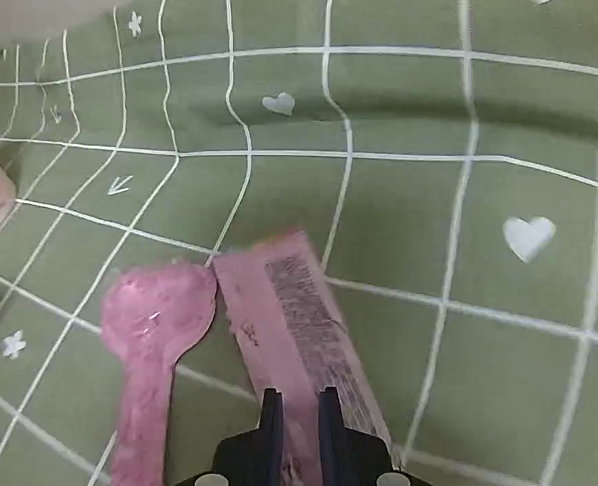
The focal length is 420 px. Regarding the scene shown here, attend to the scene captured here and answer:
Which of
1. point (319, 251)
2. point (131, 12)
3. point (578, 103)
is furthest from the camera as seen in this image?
point (131, 12)

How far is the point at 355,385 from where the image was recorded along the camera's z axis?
0.12 meters

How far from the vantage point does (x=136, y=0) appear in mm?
178

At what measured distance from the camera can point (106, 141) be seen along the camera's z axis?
8.60 inches

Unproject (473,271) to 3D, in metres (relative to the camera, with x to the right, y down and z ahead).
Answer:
(0.050, 0.007, 0.116)

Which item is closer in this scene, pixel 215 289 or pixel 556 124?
pixel 556 124

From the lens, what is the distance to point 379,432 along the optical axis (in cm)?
11.2

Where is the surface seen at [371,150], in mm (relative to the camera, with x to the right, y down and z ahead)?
(25, -32, 145)

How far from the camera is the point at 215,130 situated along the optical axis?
0.608ft

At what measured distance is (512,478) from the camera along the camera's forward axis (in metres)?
0.10

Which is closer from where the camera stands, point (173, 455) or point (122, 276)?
point (173, 455)

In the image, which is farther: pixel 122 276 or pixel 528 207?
pixel 122 276

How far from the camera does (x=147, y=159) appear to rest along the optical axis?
199mm

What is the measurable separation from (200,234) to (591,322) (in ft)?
0.46

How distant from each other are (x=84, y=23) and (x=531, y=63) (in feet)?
0.76

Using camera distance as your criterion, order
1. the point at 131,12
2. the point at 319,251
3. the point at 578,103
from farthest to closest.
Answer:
the point at 131,12
the point at 319,251
the point at 578,103

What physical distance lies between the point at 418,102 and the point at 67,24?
226 mm

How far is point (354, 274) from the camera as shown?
139mm

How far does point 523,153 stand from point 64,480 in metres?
0.18

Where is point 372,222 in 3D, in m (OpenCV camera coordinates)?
(0.024, -0.007, 0.141)

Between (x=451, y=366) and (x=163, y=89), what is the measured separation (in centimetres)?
17.5

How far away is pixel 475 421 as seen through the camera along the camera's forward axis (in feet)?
0.35

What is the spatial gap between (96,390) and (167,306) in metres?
0.04
